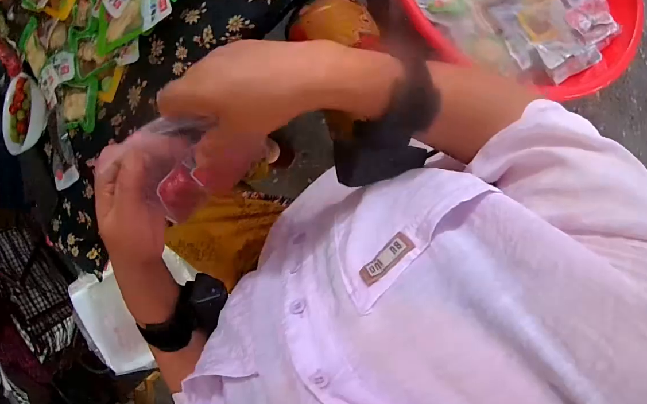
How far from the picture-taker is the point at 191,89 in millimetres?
207

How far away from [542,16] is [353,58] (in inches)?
27.83

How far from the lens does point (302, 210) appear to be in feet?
1.206

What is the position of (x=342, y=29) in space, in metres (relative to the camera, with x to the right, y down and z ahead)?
(0.017, -0.205, 0.384)

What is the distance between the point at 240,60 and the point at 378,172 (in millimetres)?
125

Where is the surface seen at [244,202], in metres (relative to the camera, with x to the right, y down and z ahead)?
(-0.117, 0.002, 0.510)

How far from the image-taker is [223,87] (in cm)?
20.1

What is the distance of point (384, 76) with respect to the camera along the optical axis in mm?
205

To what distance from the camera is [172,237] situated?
1.583ft

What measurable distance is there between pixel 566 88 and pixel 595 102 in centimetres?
21.6

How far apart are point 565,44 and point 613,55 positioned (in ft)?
0.465

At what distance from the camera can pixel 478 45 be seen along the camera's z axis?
0.653 m

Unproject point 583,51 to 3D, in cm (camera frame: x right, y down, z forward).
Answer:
(58.4, -34.1, 58.7)

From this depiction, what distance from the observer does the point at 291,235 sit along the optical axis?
0.342 meters

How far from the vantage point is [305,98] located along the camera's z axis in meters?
0.201

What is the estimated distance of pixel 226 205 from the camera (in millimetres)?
499
